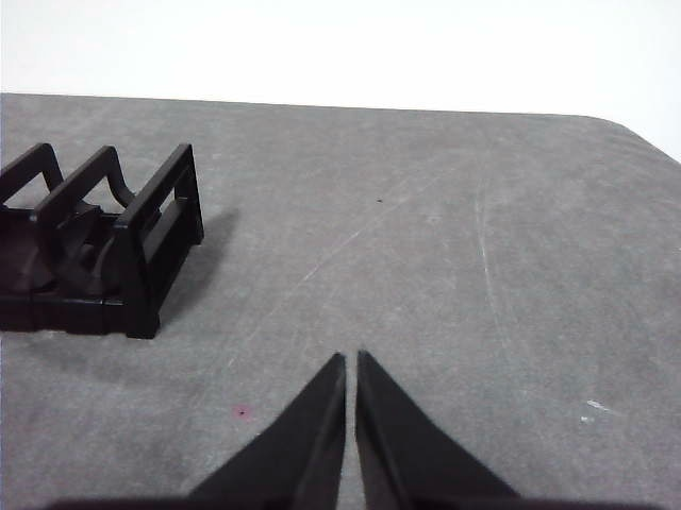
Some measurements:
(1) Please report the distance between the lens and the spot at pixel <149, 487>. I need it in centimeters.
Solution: That's 21.2cm.
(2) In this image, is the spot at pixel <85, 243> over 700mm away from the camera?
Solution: nope
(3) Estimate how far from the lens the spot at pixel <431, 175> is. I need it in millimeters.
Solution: Around 506mm.
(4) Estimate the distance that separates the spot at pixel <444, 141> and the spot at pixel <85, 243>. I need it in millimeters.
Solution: 421mm
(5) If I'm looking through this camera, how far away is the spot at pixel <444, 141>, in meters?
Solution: It's roughly 0.596m from the lens.
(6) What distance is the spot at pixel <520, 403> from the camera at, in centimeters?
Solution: It's roughly 26.1cm from the lens.
